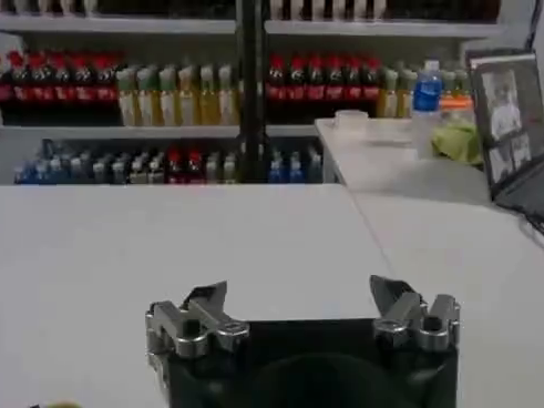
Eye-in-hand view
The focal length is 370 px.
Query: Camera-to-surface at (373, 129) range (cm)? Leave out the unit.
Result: 111.5
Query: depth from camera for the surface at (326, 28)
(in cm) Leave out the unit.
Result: 128.7
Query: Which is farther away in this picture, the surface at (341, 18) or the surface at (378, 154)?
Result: surface at (341, 18)
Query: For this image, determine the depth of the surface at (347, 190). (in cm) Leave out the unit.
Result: 66.8
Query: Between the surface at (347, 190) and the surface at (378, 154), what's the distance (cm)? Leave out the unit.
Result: 25.1
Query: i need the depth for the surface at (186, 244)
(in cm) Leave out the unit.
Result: 49.2
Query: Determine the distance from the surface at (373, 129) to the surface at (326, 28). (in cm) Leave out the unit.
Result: 44.1
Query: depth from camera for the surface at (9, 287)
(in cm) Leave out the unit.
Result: 41.2
